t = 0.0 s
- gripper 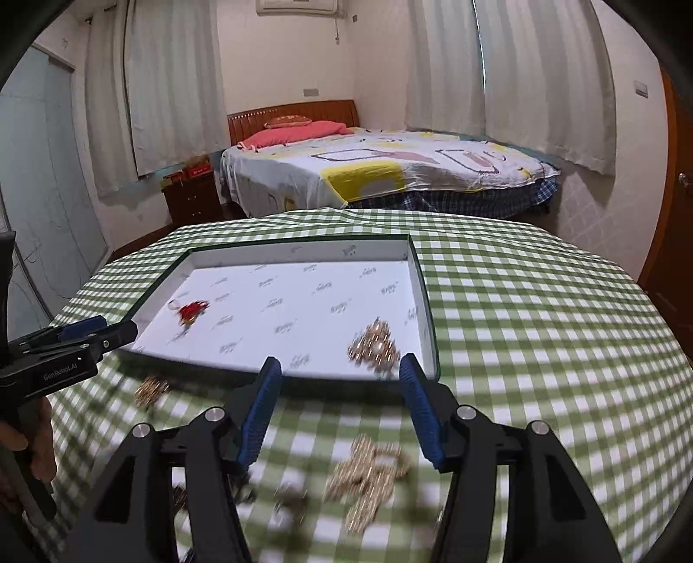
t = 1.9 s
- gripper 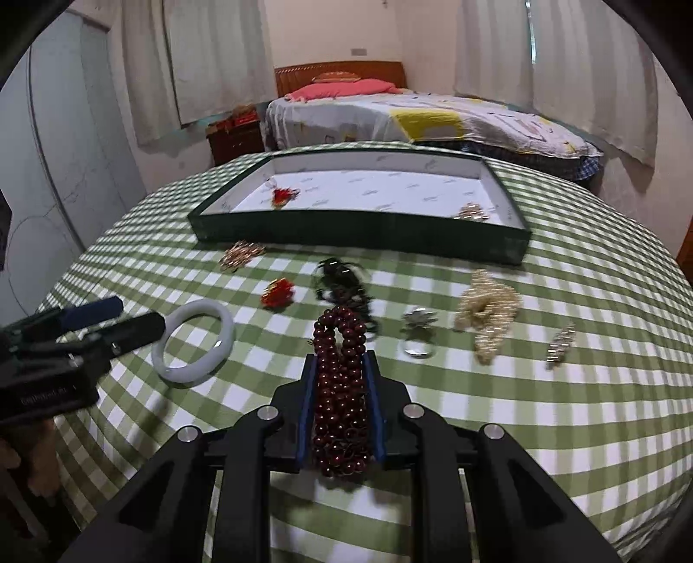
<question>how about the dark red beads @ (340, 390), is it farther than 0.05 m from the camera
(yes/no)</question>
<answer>Yes.</answer>
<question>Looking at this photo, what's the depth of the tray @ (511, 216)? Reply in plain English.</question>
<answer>I'd estimate 0.205 m.</answer>
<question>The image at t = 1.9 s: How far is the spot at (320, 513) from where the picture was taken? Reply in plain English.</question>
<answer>Looks like 0.087 m.</answer>
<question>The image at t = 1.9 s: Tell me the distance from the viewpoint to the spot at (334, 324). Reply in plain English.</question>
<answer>Looks like 0.131 m.</answer>
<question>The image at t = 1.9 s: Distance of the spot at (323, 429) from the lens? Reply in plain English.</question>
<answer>Looks like 0.097 m.</answer>
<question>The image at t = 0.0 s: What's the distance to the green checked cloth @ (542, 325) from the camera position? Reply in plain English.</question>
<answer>I'd estimate 0.219 m.</answer>
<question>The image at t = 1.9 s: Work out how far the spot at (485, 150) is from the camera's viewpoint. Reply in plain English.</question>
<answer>0.614 m or so.</answer>
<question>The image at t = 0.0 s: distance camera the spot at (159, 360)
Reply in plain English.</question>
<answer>About 0.191 m from the camera.</answer>
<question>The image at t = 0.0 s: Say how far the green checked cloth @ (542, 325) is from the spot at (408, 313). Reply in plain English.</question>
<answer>Around 0.152 m.</answer>
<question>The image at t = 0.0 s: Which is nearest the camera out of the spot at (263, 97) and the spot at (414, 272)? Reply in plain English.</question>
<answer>I'd say the spot at (414, 272).</answer>
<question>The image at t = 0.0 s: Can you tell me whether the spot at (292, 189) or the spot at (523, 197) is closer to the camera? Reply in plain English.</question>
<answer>The spot at (292, 189) is nearer the lens.</answer>
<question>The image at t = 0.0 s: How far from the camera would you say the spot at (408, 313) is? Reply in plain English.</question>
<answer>0.257 m.</answer>
